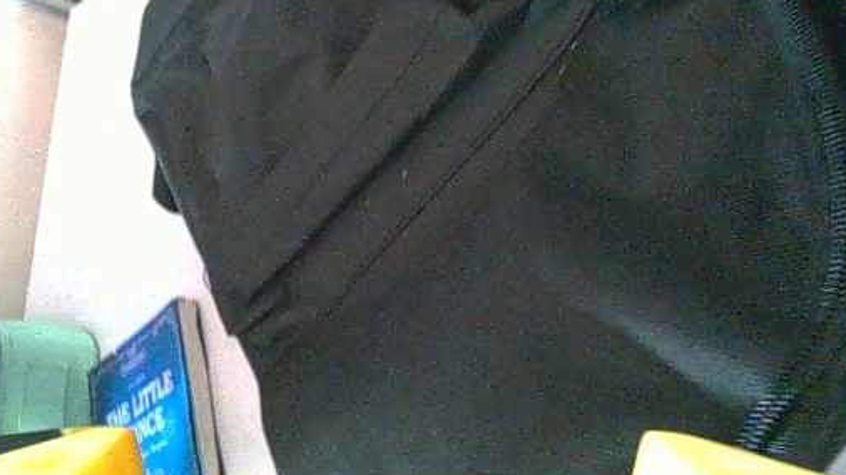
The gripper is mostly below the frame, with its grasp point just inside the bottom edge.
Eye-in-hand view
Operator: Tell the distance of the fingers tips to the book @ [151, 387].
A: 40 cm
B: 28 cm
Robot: A
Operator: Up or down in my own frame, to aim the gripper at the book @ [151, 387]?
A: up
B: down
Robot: B
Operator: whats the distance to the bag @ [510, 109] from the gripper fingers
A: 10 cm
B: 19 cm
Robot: B
